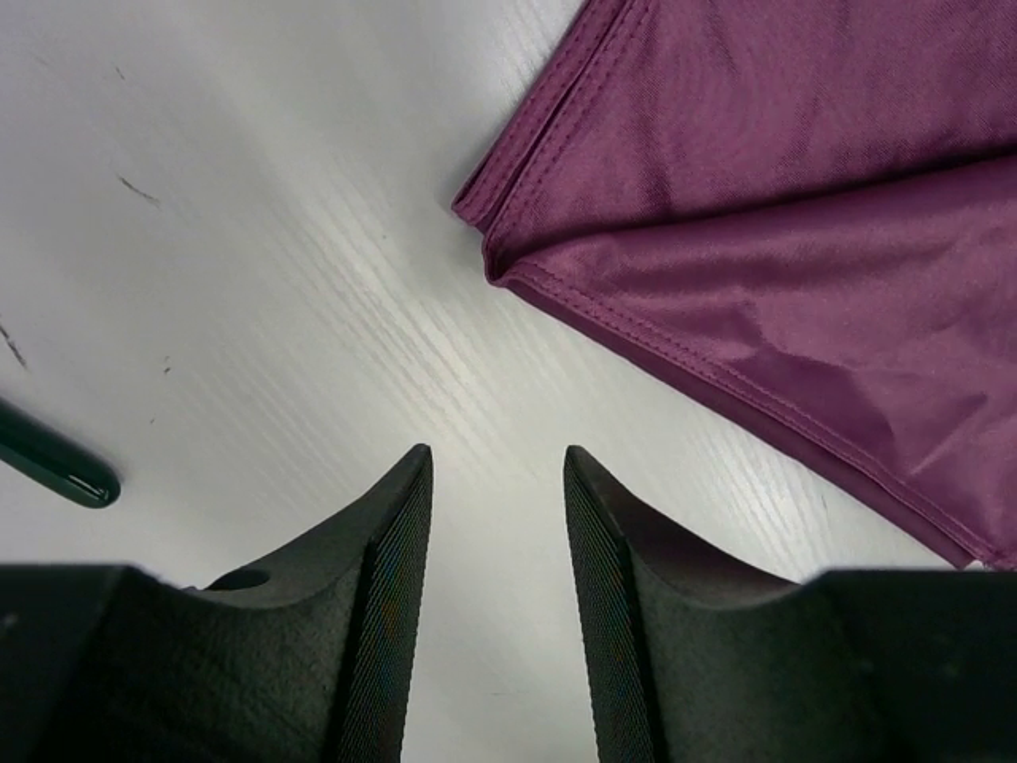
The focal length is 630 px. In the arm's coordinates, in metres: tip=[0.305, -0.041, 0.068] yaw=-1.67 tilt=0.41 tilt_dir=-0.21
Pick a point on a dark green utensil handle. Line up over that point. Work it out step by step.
Dark green utensil handle: pixel (61, 464)
Where the gripper would land: (489, 360)
Error right in the picture ≈ -0.139 m
Error up in the picture ≈ -0.030 m
Picture right, in the arm's axes = (cos(yaw), sin(yaw)) = (cos(-1.67), sin(-1.67)) = (-0.099, -0.995)
Picture up, in the arm's axes = (-sin(yaw), cos(yaw)) = (0.995, -0.099)
Move = error right × picture right + error up × picture up = -0.139 × (-0.099, -0.995) + (-0.030) × (0.995, -0.099) = (-0.016, 0.141) m
Target = tip + move = (0.305, -0.041) + (-0.016, 0.141) = (0.289, 0.100) m
Distance to move = √((-0.016)² + 0.141²) = 0.142 m
Lined up before the move (within 0.02 m)? 0.142 ≥ 0.02, so no
